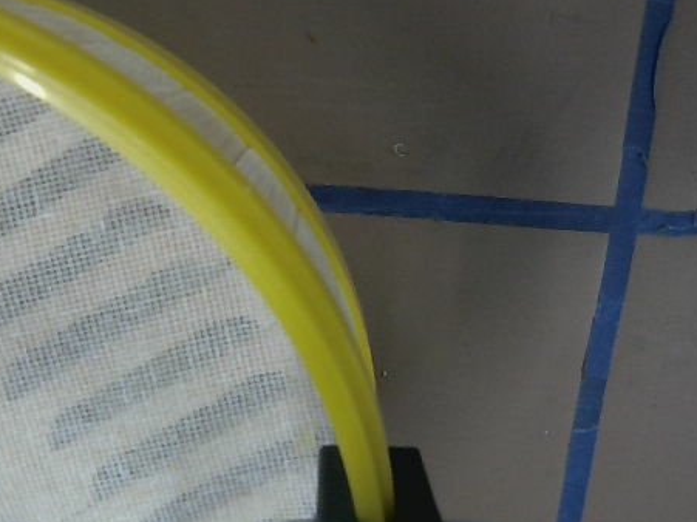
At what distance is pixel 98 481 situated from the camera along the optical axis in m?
0.17

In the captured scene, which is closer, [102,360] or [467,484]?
[102,360]

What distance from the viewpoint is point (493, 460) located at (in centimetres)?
29.0

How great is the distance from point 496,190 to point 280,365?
13.5 cm

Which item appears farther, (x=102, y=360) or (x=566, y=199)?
(x=566, y=199)

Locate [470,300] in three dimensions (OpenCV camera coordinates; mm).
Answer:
(45, 15, 271)

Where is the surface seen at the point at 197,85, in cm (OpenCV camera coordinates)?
(-3.1, -3.6, 14.3)

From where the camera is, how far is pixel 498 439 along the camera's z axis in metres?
0.29

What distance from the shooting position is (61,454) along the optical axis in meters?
0.16

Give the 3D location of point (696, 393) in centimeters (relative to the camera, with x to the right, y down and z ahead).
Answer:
(13.4, 5.1, 28.5)

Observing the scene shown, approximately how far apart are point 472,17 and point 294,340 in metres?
0.17

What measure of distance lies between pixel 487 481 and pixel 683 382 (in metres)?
0.08

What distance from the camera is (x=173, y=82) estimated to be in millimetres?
130

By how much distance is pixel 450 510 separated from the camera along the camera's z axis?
0.29 meters

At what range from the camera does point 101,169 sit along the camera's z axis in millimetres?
141

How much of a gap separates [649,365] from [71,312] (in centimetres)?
21.9

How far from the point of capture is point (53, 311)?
152 mm

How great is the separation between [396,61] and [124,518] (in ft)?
0.54

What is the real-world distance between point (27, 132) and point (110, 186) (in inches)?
0.76

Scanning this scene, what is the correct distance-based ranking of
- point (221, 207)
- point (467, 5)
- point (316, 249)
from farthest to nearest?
point (467, 5) → point (316, 249) → point (221, 207)

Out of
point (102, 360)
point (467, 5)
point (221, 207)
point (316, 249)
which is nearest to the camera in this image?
point (221, 207)

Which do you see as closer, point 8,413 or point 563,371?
point 8,413

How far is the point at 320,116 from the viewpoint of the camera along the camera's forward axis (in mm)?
250
